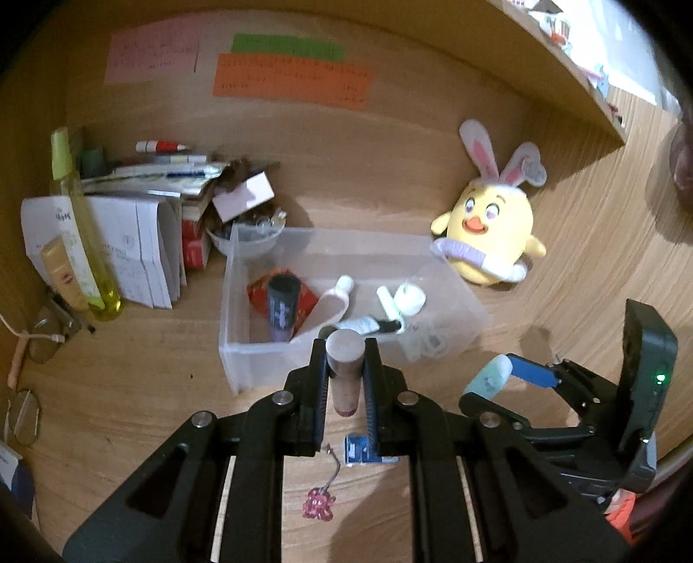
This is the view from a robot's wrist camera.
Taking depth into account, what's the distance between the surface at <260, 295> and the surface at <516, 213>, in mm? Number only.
381
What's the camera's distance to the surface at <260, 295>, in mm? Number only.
274
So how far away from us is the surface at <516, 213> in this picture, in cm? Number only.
34.2
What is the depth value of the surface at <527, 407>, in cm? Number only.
25.4
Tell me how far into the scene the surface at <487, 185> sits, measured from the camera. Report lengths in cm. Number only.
36.3
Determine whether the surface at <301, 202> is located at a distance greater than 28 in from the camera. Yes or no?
No.
